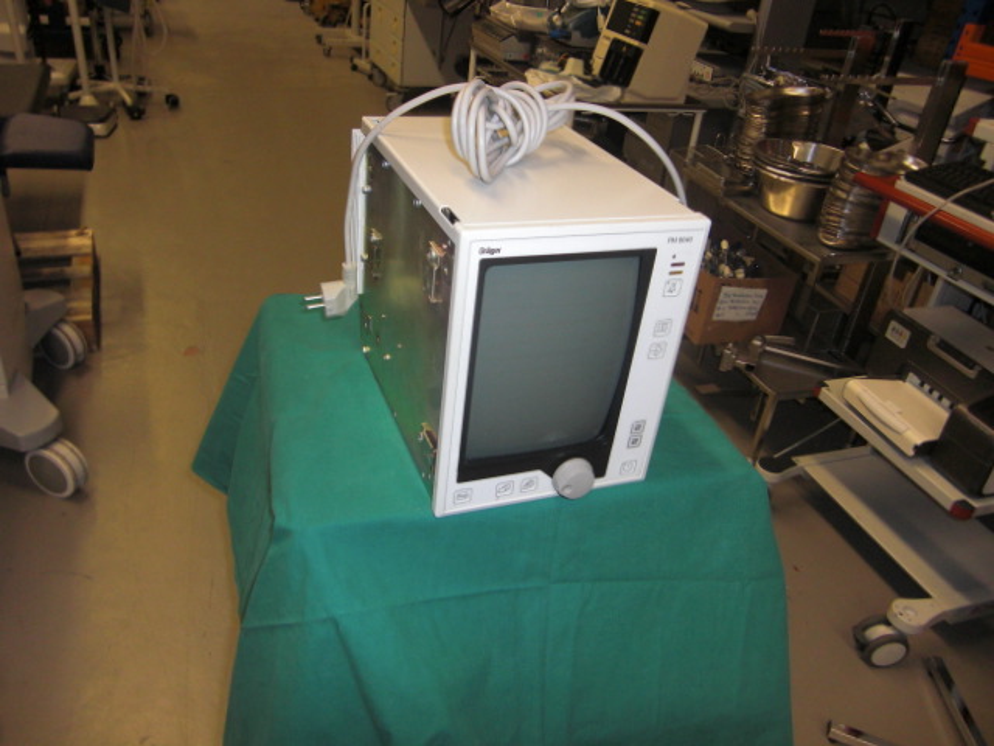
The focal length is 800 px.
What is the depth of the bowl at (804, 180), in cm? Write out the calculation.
Edges: (754, 164), (841, 164)
Actual size ≈ 23.3 cm
Size in the image = 841 - 754 = 87 px
Distance from the camera = focal length × actual size / size in the image = 800 × 23.3 / 87 = 214.3 cm
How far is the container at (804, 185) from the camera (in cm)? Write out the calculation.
Edges: (754, 165), (841, 165)
Actual size ≈ 23.2 cm
Size in the image = 841 - 754 = 87 px
Distance from the camera = focal length × actual size / size in the image = 800 × 23.2 / 87 = 213.3 cm
